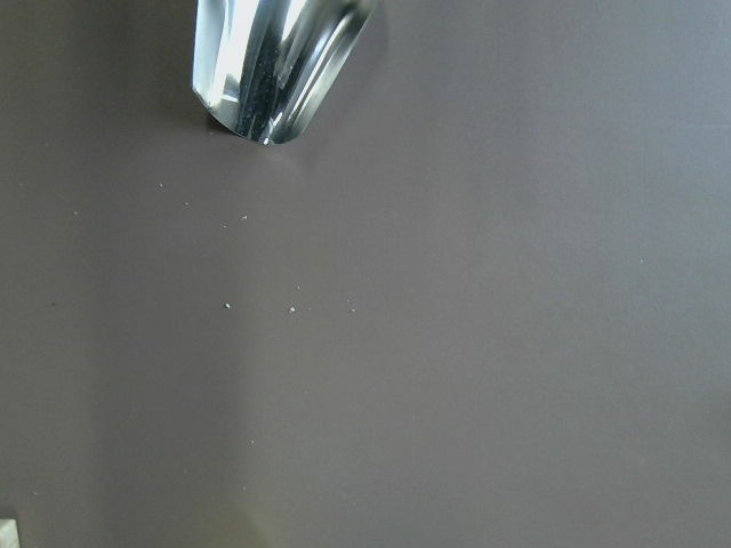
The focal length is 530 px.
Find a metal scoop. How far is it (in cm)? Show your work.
Pixel: (275, 58)
Endpoints: (192, 72), (339, 72)
Size in the image = 339 - 192 = 147 px
Real size ≈ 8.2 cm
Distance = focal length · real size / size in the image = 530 · 8.2 / 147 = 29.6 cm
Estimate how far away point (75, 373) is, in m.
0.328
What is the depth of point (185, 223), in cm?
32.3
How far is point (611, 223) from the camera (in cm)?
33.2
